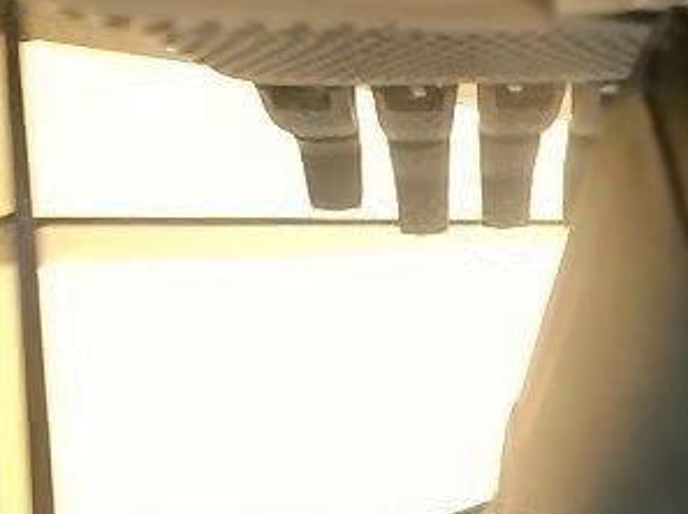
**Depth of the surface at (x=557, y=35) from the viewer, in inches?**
2.7 inches.

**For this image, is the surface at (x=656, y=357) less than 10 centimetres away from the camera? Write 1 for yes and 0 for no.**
1

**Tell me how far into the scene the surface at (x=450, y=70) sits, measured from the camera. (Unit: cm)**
8.8 centimetres.

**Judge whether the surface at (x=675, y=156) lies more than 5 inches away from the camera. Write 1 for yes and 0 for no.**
0

